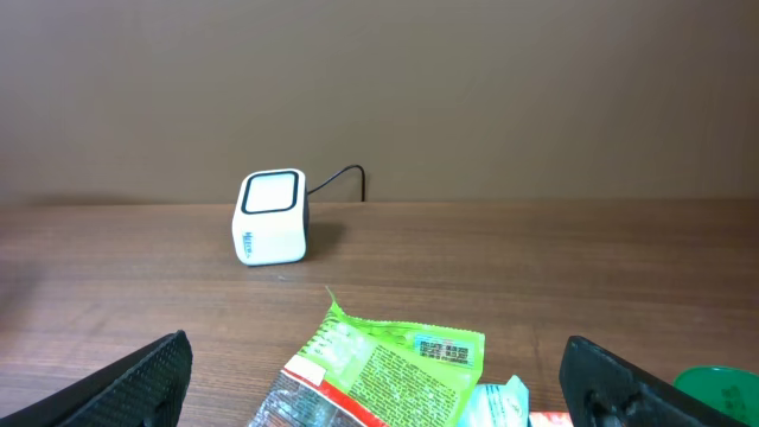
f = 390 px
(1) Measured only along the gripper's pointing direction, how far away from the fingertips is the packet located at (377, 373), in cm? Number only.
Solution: 11.0
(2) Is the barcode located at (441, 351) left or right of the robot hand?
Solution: right
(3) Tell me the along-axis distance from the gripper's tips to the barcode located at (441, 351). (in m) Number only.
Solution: 0.118
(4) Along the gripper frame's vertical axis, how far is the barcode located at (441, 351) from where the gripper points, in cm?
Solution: 11.5 down
